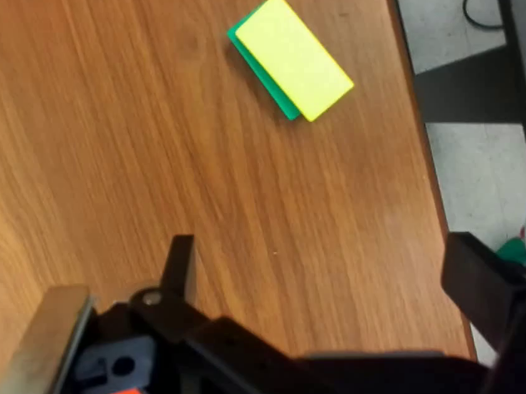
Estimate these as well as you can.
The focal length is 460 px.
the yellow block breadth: 1 inch
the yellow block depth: 9 inches
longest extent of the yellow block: 2 inches
